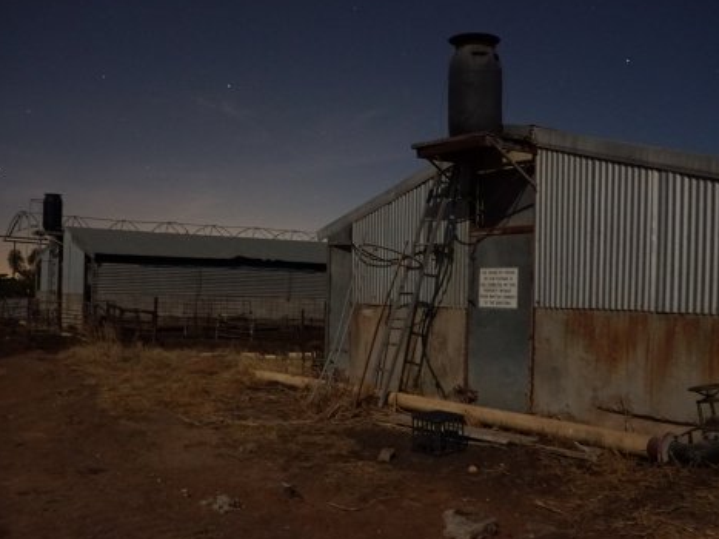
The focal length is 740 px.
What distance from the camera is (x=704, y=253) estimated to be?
1005 cm

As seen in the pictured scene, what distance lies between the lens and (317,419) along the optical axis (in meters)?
13.0

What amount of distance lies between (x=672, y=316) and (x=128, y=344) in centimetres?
2017

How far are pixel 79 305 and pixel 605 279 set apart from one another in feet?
91.2

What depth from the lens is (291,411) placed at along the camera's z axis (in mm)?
13852

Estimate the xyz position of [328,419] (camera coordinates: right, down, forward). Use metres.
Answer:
(-0.55, 2.66, 13.16)

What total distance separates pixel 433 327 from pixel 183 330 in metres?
18.3

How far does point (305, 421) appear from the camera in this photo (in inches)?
507

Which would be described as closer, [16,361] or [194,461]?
[194,461]

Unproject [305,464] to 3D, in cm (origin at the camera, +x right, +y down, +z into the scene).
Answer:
(-71, 259, 985)

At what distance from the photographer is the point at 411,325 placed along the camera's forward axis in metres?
15.1

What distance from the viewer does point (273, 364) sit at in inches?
815

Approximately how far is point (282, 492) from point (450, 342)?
6.61 m

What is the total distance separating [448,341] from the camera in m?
14.4

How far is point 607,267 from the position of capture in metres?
11.4

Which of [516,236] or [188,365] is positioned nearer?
[516,236]

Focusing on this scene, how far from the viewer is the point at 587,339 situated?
11563 millimetres

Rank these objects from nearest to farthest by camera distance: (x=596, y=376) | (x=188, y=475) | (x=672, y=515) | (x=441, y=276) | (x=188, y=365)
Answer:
(x=672, y=515)
(x=188, y=475)
(x=596, y=376)
(x=441, y=276)
(x=188, y=365)

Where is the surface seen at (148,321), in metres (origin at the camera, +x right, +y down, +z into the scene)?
(-8.81, 2.16, 31.15)

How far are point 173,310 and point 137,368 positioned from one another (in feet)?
52.9

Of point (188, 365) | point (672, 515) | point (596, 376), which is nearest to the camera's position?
point (672, 515)

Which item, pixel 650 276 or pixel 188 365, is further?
pixel 188 365

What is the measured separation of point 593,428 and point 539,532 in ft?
12.4
